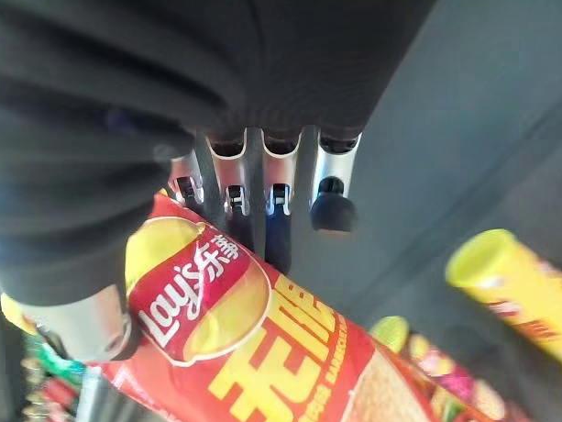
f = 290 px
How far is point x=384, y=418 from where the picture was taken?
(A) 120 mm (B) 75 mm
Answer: A
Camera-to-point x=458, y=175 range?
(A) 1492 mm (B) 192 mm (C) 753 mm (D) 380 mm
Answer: D
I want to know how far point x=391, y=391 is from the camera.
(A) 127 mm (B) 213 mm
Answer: A
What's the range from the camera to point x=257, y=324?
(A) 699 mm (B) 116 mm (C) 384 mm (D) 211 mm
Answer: B
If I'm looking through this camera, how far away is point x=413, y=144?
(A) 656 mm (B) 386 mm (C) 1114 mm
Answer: B
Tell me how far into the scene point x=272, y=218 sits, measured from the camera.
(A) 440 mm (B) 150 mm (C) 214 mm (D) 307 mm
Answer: B
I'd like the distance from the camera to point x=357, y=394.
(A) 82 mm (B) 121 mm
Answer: B
